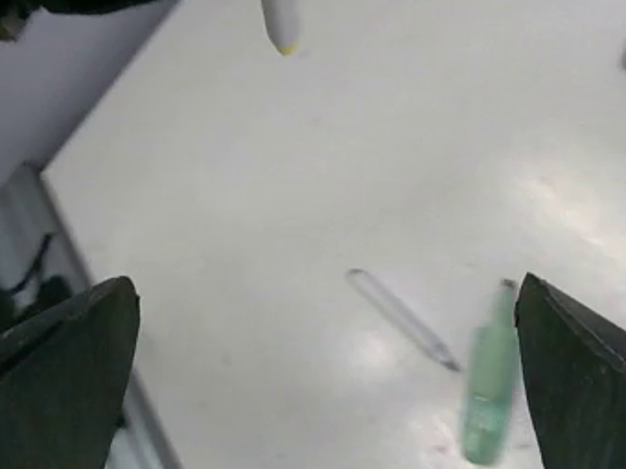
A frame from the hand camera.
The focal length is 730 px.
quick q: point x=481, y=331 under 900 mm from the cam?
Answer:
yes
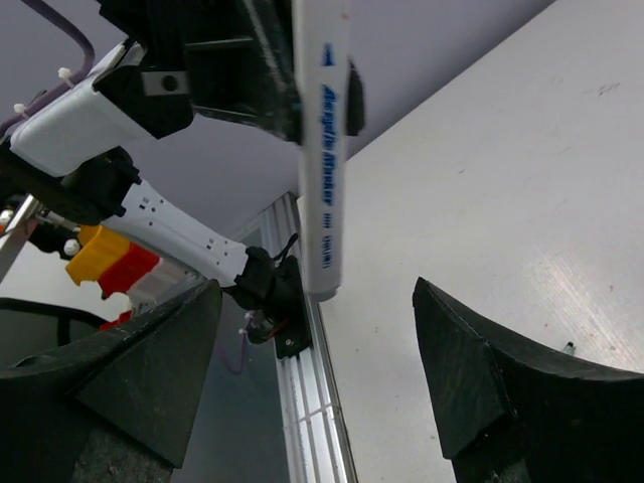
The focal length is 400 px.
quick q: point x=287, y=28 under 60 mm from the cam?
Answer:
no
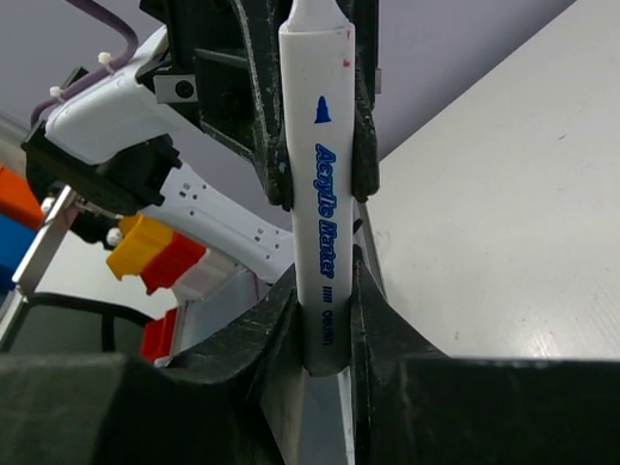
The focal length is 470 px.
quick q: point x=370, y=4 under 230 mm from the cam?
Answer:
yes
